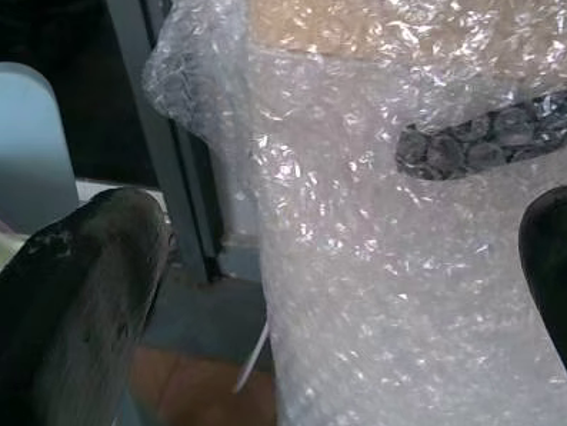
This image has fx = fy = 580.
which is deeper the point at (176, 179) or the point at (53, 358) The point at (176, 179)
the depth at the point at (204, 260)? 88.3 cm
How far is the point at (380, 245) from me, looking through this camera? 19.8 cm
